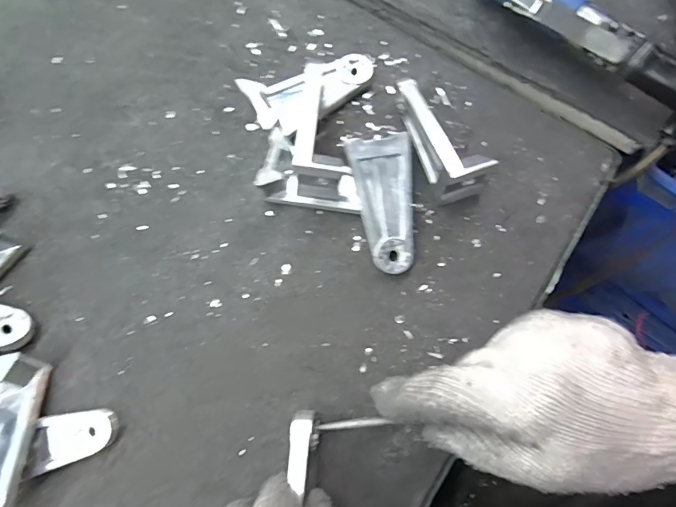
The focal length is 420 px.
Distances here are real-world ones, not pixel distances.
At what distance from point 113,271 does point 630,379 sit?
315 mm

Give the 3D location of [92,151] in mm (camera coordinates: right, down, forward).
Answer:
(-182, -76, 316)

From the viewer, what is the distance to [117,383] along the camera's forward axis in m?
0.282

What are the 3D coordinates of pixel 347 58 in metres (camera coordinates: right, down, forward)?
(0.007, -0.147, 0.315)

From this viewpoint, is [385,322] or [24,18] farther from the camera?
[24,18]

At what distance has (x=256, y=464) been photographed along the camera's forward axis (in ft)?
0.889

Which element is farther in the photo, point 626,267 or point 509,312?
point 626,267

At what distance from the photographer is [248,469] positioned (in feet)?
0.889

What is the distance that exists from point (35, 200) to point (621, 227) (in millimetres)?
705

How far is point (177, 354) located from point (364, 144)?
0.620 feet

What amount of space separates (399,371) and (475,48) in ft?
0.821

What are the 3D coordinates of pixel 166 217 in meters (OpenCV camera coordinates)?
(-0.123, -0.026, 0.305)

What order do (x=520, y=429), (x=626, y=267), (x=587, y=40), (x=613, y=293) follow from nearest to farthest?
(x=520, y=429) < (x=587, y=40) < (x=626, y=267) < (x=613, y=293)

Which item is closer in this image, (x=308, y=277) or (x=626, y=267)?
(x=308, y=277)

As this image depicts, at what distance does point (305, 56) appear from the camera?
0.331 m

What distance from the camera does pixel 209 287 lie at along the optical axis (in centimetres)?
29.5

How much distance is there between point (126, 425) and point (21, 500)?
7.3cm

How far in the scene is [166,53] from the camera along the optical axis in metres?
0.330

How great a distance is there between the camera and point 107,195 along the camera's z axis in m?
0.308

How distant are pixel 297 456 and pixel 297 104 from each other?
221 millimetres

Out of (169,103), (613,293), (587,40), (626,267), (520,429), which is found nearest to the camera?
(520,429)

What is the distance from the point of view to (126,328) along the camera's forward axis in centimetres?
29.0

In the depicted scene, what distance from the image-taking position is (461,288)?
29.3 cm
